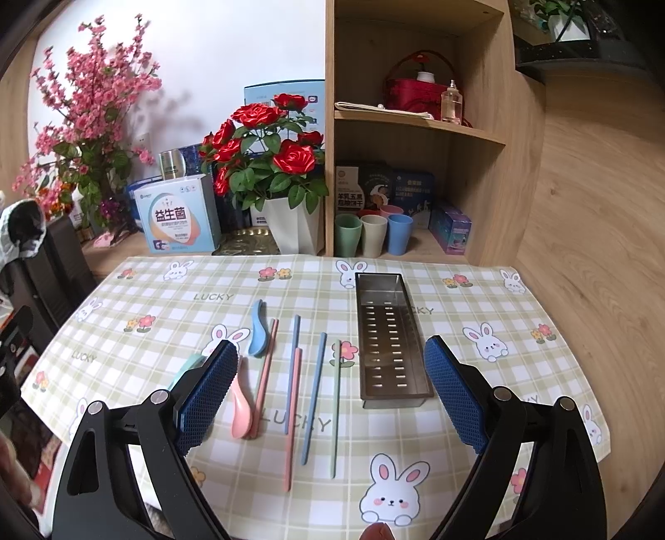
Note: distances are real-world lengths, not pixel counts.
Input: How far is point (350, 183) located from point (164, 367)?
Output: 66.9 centimetres.
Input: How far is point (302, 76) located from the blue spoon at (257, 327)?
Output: 79.7 centimetres.
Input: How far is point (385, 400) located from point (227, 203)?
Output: 75.2 centimetres.
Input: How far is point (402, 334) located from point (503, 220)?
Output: 42.6 centimetres.
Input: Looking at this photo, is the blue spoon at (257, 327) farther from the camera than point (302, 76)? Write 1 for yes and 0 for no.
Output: 0
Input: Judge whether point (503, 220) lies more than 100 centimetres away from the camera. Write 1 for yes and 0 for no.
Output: 0
